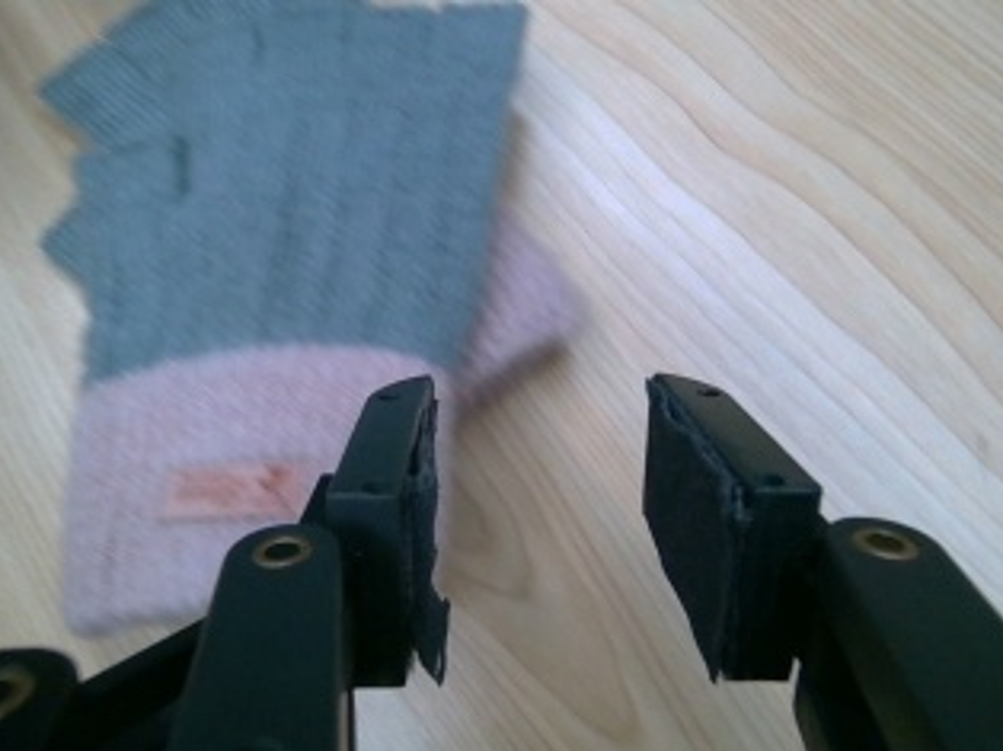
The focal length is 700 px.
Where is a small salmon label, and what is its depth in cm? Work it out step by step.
Pixel: (225, 490)
Opposite edges: (239, 464), (239, 519)
Size in pixels = 519 − 464 = 55 px
True size ≈ 1.0 cm
Depth = focal length × true size ÷ size in pixels = 700 × 1.0 ÷ 55 = 12.7 cm
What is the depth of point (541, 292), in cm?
15.8
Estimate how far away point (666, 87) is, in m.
0.188
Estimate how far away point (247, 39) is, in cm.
19.1
